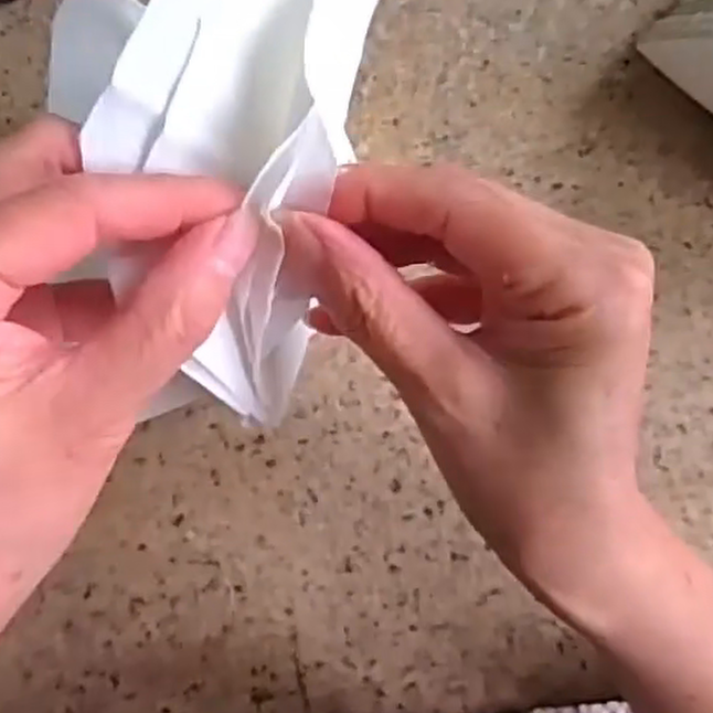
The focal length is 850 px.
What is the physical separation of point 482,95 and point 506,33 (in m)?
0.029

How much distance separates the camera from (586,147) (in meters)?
0.335

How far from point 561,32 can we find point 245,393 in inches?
8.62

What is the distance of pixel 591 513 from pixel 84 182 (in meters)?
0.133

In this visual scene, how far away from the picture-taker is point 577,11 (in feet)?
1.119

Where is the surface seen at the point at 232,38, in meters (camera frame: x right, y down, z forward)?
(-0.028, -0.073, 0.194)

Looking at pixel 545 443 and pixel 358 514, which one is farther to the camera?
pixel 358 514

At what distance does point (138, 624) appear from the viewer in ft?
1.051

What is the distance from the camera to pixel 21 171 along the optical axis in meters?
0.184

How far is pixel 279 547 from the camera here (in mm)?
322

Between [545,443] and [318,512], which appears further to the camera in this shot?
[318,512]

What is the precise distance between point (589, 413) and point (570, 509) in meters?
0.025

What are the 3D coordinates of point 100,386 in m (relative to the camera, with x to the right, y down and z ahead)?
(-0.052, 0.006, 0.179)

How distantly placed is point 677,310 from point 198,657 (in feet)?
0.737

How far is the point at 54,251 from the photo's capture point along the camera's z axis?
17.3 centimetres

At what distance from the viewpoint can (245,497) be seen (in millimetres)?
324

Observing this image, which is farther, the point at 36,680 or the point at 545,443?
the point at 36,680

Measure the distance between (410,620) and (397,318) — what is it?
6.58 inches

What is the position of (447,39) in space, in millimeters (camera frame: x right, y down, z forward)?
(38, -130, 340)

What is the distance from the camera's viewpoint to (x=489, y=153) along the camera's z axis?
0.335m

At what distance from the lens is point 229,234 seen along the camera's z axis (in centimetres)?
18.7
